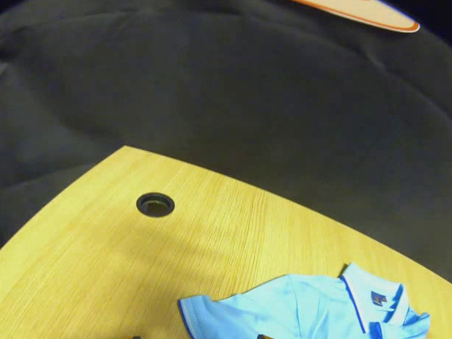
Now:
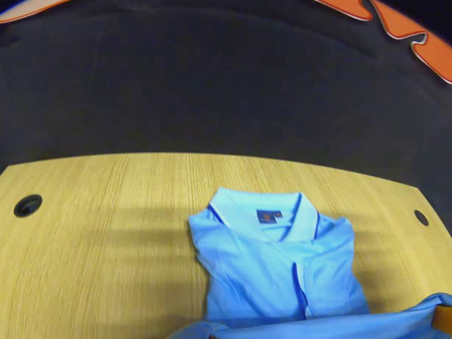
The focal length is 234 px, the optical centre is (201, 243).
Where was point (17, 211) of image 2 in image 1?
[141, 206]
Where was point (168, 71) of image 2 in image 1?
[364, 139]
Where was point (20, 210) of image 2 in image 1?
[143, 205]
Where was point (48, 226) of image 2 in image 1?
[184, 240]
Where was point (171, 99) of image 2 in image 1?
[348, 164]
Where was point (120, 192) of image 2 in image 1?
[265, 232]
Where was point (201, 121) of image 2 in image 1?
[357, 193]
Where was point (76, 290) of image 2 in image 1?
hidden
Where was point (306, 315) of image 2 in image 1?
out of view
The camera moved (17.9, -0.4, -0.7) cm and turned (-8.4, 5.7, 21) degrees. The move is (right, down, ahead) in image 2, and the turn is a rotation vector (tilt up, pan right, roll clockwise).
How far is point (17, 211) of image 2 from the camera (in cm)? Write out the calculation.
Match in image 1: (141, 206)
Lens distortion: too large to triangulate
Estimated depth ≈ 32.3 cm
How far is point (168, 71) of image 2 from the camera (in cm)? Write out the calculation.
Match in image 1: (364, 139)
Lens distortion: too large to triangulate
Estimated depth ≈ 24.5 cm
